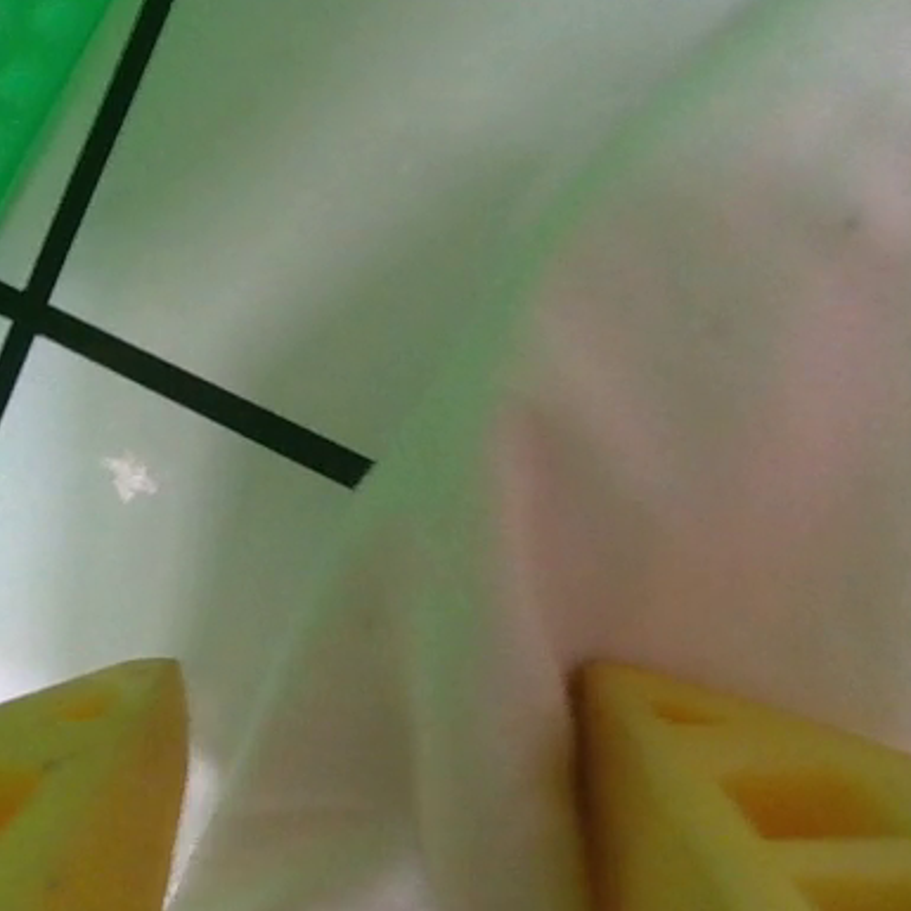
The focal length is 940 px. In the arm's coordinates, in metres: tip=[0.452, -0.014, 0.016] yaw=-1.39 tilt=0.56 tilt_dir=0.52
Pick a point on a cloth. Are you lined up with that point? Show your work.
Cloth: pixel (772, 434)
Where the gripper would land: (386, 697)
Offset right in the picture ≈ 0.039 m
Offset up in the picture ≈ 0.028 m
Picture right, in the arm's axes = (cos(yaw), sin(yaw)) = (cos(-1.39), sin(-1.39)) = (0.180, -0.984)
Picture up, in the arm's axes = (-sin(yaw), cos(yaw)) = (0.984, 0.180)
Move = offset right * picture right + offset up * picture up = 0.039 * (0.180, -0.984) + 0.028 * (0.984, 0.180) = (0.035, -0.033) m
Target = tip + move = (0.452, -0.014) + (0.035, -0.033) = (0.487, -0.047) m
Length of the move = sqrt(0.035^2 + (-0.033)^2) = 0.048 m
Lined up (within 0.02 m)? 0.048 >= 0.02, so no
